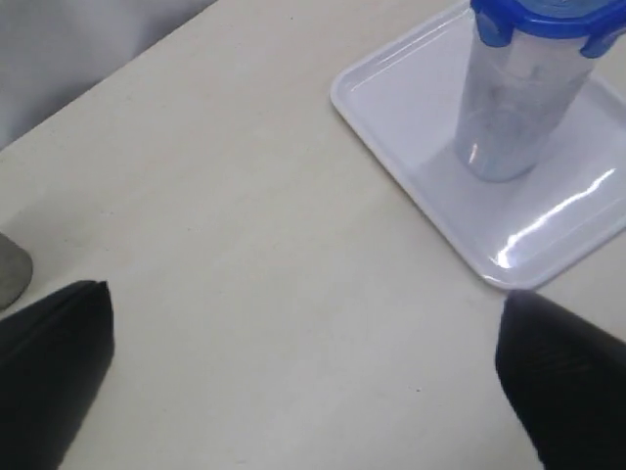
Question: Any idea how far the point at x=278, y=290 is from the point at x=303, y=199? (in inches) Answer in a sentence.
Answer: It's about 3.3 in.

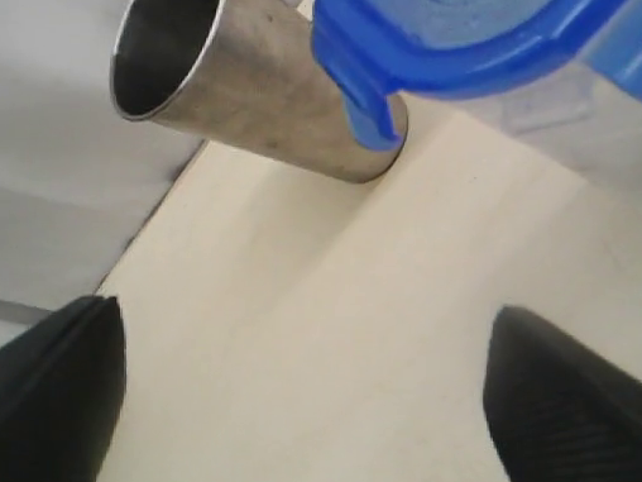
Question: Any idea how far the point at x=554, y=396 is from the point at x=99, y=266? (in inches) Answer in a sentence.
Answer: It's about 20.6 in.

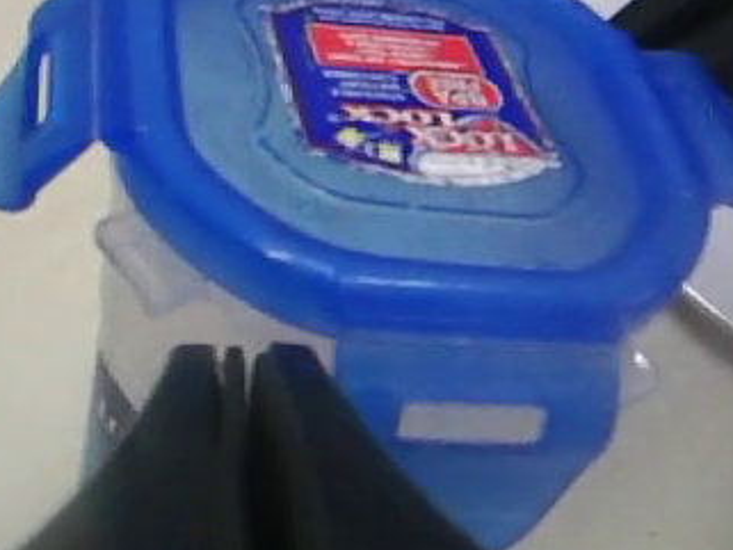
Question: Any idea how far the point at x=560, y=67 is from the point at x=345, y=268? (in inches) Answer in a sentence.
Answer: It's about 2.4 in.

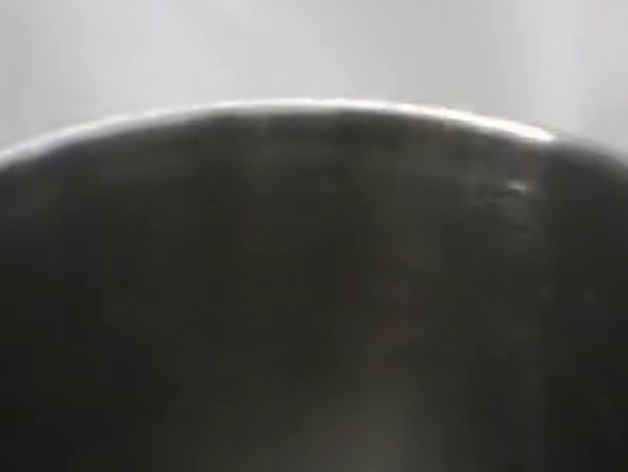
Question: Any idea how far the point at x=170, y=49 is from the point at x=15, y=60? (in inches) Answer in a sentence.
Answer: It's about 1.9 in.

